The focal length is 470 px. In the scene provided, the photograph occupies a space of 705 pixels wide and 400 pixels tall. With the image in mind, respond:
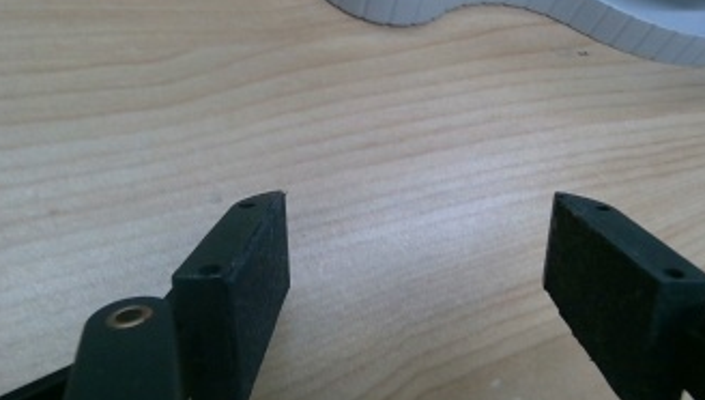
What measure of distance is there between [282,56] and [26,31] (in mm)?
75

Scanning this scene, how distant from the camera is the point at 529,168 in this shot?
0.152m

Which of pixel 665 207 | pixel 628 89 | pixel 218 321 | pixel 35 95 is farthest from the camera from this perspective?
pixel 628 89

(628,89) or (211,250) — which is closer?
(211,250)

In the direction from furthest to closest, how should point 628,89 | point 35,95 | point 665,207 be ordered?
1. point 628,89
2. point 665,207
3. point 35,95

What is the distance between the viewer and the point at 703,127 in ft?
0.594

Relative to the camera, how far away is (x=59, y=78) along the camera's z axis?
0.137 m

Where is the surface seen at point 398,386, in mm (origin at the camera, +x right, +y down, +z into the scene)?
(11, 44, 110)

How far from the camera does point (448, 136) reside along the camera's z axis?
153 mm

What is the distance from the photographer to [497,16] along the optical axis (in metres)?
0.193

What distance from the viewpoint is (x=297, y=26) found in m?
0.166

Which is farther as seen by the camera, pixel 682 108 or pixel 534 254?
pixel 682 108

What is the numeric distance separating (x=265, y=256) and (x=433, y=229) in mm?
63

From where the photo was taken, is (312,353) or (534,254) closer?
(312,353)

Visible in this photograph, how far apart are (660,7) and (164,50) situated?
0.202 metres

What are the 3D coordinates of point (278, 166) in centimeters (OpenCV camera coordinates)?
(-2.1, -1.0, 13.5)

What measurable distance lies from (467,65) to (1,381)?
16.2 centimetres

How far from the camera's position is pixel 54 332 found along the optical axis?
0.103 m

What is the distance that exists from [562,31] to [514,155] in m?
0.081

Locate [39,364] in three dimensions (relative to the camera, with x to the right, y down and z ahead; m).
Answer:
(-0.065, 0.034, 0.099)

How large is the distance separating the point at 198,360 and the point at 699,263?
0.155 metres

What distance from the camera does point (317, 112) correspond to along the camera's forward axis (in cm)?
14.8

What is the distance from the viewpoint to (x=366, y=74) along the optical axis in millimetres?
161
